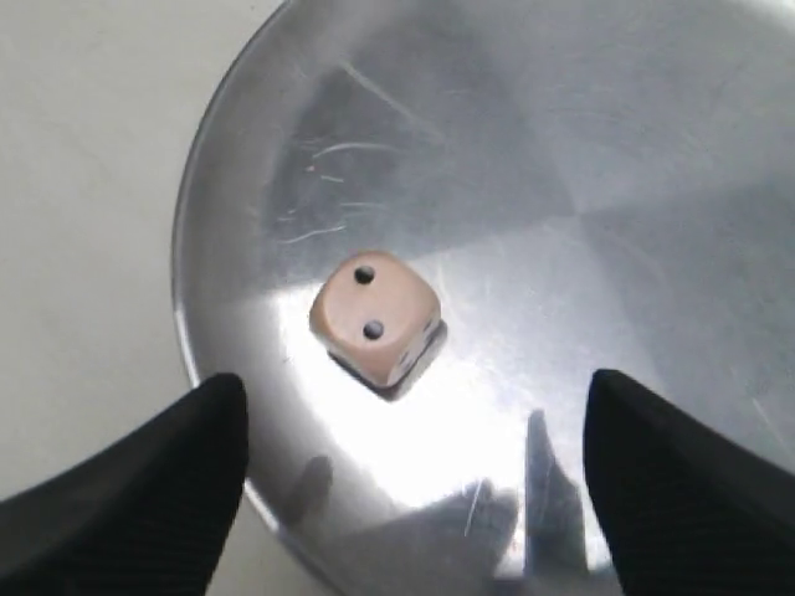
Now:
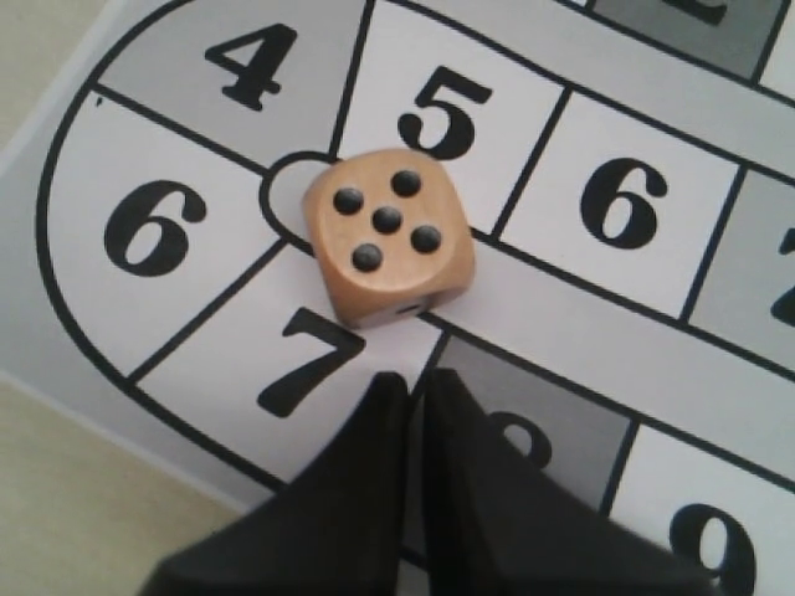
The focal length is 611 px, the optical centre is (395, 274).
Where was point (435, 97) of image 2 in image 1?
out of view
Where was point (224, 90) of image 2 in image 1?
out of view
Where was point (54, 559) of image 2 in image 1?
out of view
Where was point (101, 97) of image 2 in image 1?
out of view
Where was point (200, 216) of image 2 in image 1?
out of view
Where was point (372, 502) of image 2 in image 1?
on the gripper
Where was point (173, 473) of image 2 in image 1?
out of view
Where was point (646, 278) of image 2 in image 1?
out of view
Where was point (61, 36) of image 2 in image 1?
out of view
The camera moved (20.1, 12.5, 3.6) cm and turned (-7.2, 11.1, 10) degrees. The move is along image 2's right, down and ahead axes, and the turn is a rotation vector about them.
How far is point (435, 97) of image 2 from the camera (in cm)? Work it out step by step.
Same point in image 1: out of view, so can't triangulate
Estimated depth ≈ 15.0 cm
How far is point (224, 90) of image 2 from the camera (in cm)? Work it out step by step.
Same point in image 1: out of view, so can't triangulate
Estimated depth ≈ 14.8 cm
